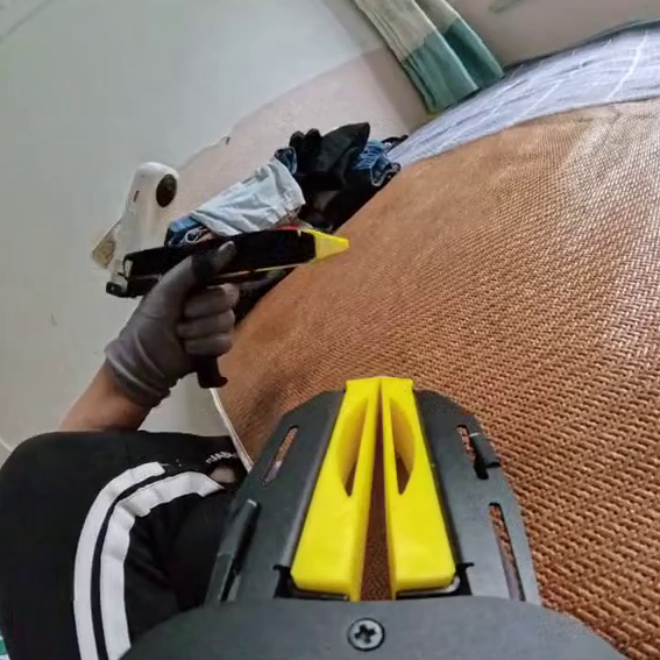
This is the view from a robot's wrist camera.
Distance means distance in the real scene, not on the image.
- est. distance the point at (x=580, y=239) to the point at (x=219, y=206): 80.1cm.
- est. distance the point at (x=579, y=406) to the point at (x=604, y=213): 21.5cm.
- est. distance the point at (x=652, y=488) to the point at (x=484, y=363): 14.3cm.
- farther from viewpoint the point at (x=255, y=326) vs the point at (x=580, y=239): The point at (x=255, y=326).
